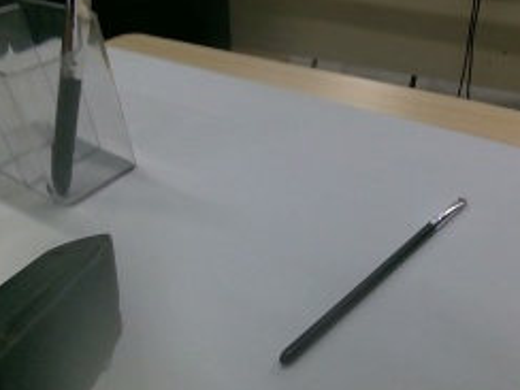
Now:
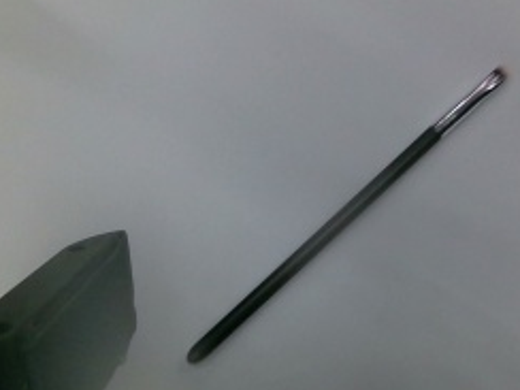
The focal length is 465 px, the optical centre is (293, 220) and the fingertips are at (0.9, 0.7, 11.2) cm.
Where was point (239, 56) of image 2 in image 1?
[295, 201]
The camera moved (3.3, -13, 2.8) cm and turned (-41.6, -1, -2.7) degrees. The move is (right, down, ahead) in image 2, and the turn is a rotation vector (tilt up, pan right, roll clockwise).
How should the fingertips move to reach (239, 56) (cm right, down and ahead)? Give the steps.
Same point in image 1: (295, 201)
Lens distortion: small
With the camera's turn undone = (295, 201) rotated by (41.6, 1, 2.7) degrees = (318, -228)
Shift in y = -228 − 56 = -284 px
Pixels from centre = -228 − 220 = -448 px
Depth = (focal length × move down − pixels from centre × move ahead) / shift = (465 × (-13) − (-448) × 2.8) / (-284) = (-6045 − (-1254.4)) / (-284) = -4790.6 / (-284) = 16.9 cm
Right of the camera = (x − centre x) × depth / focal length = (239 − 293) × 16.9 / 465 = -2.0 cm
Down from the camera = (y − centre y) × depth / focal length = (56 − 220) × 16.9 / 465 = -6.0 cm
Offset = (right, down, depth) − fingertips = (-2.0, -6.0, 16.9) − (0.9, 0.7, 11.2) = (-2.9, -6.7, 5.7) cm
Between the fingers? no
